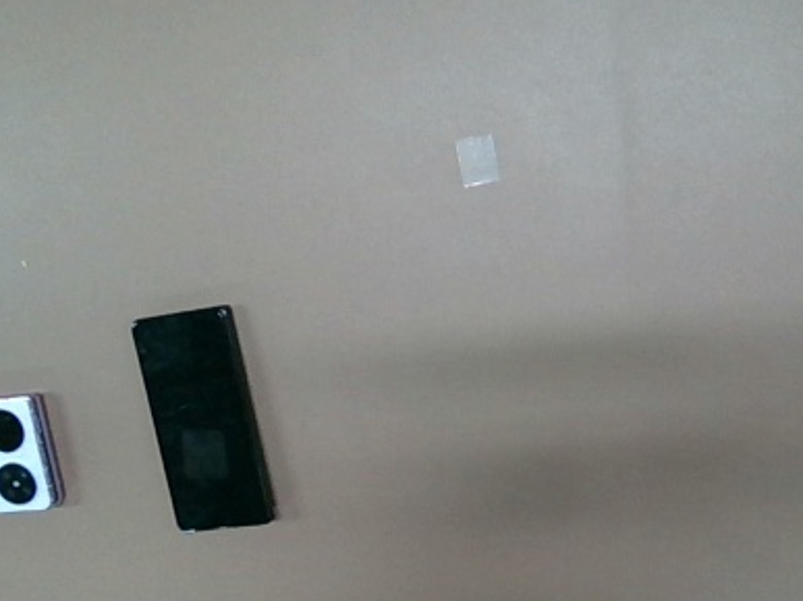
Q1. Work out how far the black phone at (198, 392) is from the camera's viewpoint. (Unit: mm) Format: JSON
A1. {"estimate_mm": 558}

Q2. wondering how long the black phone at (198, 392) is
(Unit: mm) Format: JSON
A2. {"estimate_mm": 154}

